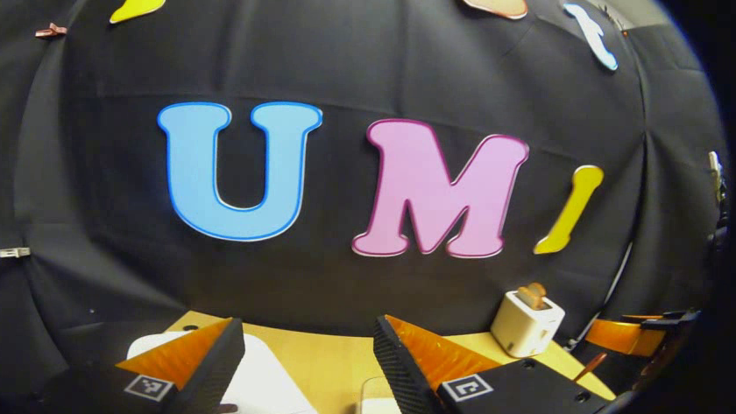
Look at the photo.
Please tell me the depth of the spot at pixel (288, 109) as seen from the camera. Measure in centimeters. Around 47.3 centimeters.
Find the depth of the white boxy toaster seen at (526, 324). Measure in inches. Around 23.6 inches.
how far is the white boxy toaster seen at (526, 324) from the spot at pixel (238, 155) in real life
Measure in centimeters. Close to 82.8 centimeters.
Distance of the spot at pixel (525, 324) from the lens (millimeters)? 603 millimeters.
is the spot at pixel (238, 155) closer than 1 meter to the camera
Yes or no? Yes
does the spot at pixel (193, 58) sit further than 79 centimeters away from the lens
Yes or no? No
